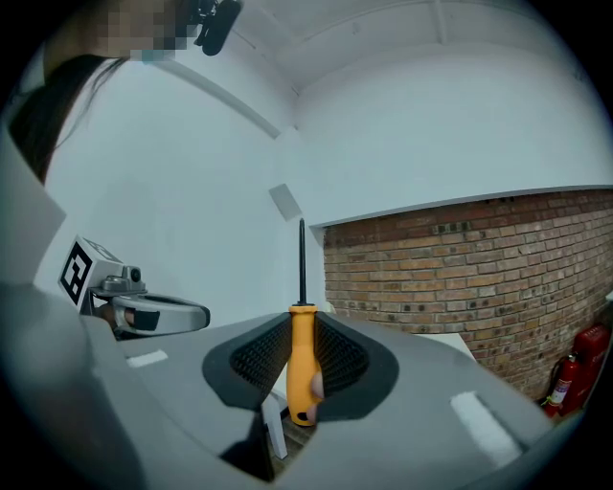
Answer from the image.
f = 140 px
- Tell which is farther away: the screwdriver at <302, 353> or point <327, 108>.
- Point <327, 108>, I'd say.
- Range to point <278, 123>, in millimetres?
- Point <278, 123> sits about 930mm away.
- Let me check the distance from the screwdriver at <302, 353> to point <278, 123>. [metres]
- Looks like 1.330m.
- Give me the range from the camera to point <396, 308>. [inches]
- About 27.2in from the camera.
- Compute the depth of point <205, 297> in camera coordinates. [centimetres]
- It's about 52.4cm away.
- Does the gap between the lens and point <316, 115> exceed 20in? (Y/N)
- Y
